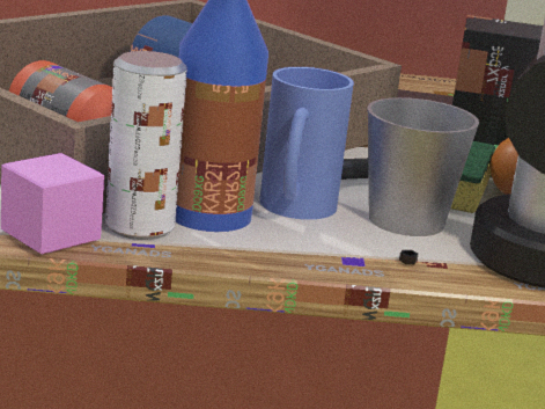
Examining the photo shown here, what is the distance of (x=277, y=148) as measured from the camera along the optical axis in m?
0.984

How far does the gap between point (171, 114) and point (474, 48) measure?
15.19 inches

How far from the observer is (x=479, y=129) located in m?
1.185

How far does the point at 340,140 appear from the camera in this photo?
986mm

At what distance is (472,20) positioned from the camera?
47.06 inches

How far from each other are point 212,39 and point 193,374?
918 millimetres

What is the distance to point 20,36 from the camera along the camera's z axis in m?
1.209

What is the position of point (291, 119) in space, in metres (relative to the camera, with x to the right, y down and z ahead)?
(0.015, -0.067, 0.969)

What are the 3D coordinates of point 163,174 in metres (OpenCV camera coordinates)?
(-0.081, -0.022, 0.906)

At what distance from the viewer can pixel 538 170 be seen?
89.6cm

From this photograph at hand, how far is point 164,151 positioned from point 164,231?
0.214 ft

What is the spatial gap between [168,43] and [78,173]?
334 millimetres

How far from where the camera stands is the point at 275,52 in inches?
50.82

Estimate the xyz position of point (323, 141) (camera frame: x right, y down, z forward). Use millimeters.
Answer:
(41, -50, 974)

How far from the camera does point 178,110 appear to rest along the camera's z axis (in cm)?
89.7

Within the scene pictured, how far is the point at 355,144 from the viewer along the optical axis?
3.879 ft
